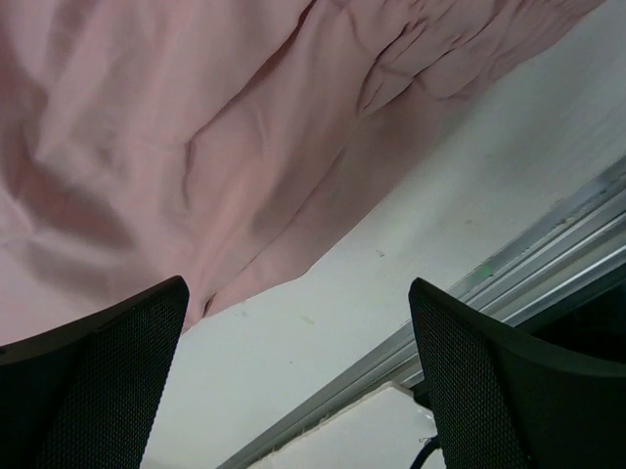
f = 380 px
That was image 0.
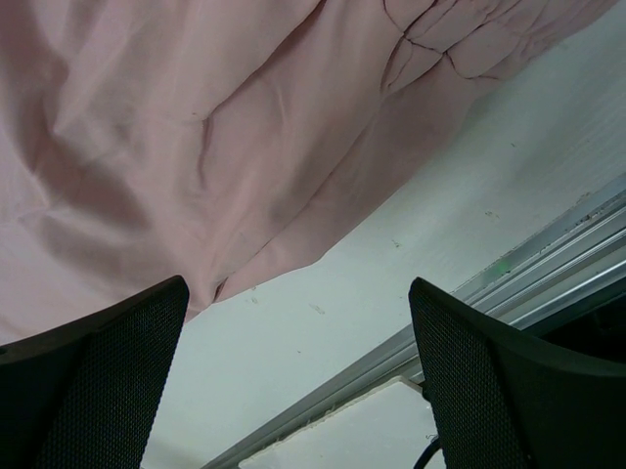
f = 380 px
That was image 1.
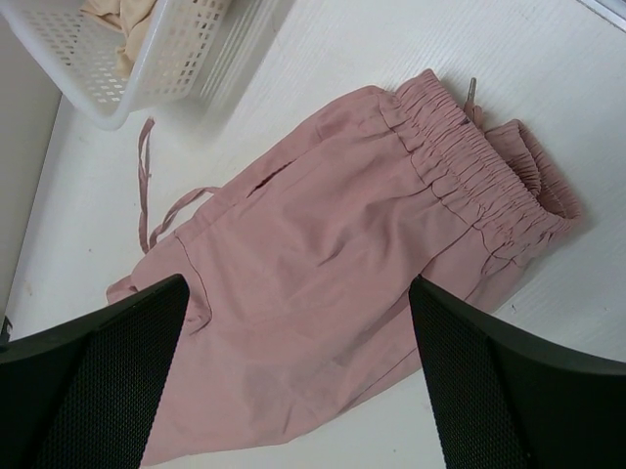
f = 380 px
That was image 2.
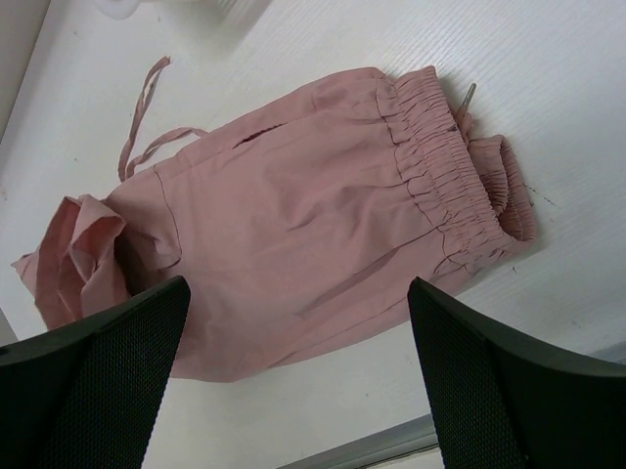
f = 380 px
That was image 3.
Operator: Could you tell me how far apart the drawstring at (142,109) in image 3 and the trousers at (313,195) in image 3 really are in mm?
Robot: Approximately 292 mm
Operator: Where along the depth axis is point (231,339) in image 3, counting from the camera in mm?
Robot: Approximately 444 mm
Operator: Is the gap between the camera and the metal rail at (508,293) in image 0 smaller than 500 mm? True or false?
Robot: True
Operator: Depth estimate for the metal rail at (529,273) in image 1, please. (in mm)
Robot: Approximately 217 mm
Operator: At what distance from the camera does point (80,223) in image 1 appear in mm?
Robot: Approximately 223 mm
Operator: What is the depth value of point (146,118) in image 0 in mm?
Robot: Approximately 160 mm
